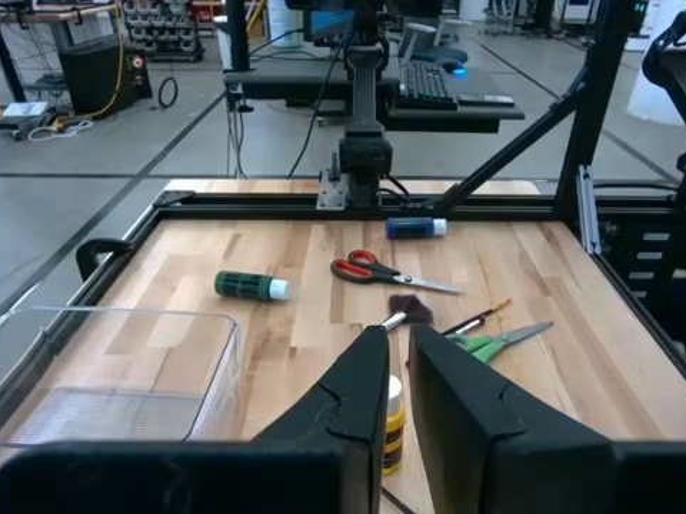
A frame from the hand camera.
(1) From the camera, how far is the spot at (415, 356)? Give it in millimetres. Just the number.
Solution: 96
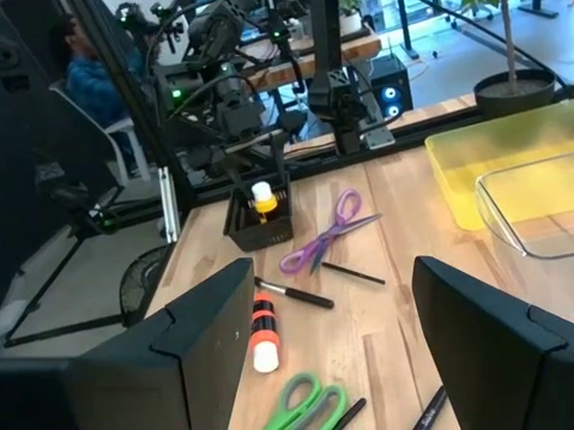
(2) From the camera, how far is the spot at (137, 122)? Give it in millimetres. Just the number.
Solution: 735
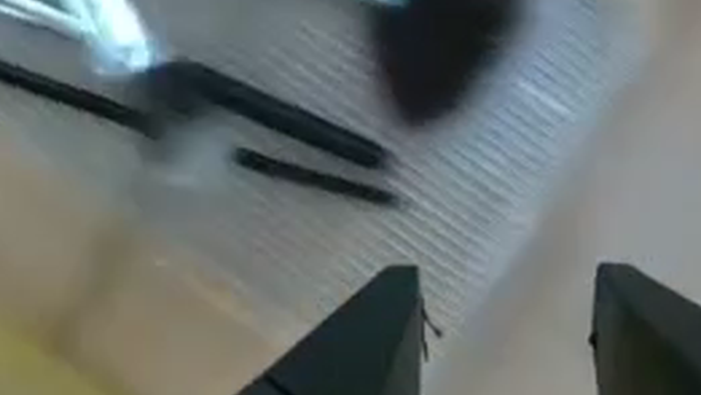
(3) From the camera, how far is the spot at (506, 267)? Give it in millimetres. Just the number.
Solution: 231
